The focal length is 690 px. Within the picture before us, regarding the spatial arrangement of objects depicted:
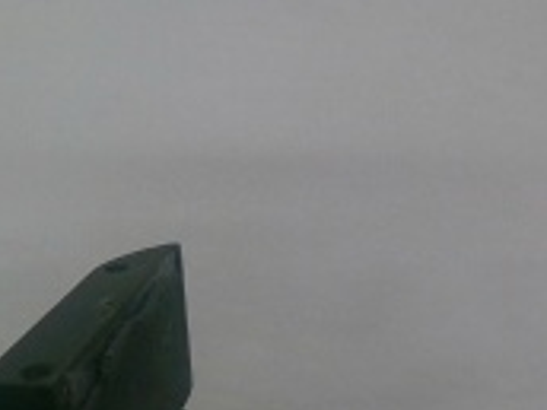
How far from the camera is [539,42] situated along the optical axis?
0.206 meters

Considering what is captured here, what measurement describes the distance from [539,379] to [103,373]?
0.328 ft

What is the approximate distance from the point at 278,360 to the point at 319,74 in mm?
84

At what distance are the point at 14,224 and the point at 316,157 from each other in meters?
0.067

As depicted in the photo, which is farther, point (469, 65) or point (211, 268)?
point (469, 65)

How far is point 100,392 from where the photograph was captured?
0.066 meters

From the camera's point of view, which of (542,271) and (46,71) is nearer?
(542,271)

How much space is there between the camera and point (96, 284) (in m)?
0.081

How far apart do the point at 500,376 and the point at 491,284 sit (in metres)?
0.022

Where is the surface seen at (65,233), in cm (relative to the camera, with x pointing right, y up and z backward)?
(-4.2, -0.6, -14.7)

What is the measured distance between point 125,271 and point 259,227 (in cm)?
7.0

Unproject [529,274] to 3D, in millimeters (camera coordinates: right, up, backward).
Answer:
(58, -16, -151)

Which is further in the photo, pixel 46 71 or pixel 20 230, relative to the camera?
pixel 46 71

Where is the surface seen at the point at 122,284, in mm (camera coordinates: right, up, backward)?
(-17, -9, -80)

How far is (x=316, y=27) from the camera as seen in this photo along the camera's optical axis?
198mm

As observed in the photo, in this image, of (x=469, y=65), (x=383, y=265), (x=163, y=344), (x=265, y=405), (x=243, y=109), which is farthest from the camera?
(x=469, y=65)

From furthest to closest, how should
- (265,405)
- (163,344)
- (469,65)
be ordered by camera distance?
(469,65), (265,405), (163,344)

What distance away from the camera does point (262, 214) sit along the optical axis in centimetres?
15.5

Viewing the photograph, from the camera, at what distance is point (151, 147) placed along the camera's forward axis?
16.4cm

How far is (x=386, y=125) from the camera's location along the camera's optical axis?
0.176 meters

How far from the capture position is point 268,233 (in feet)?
0.498

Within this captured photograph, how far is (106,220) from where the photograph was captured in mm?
150
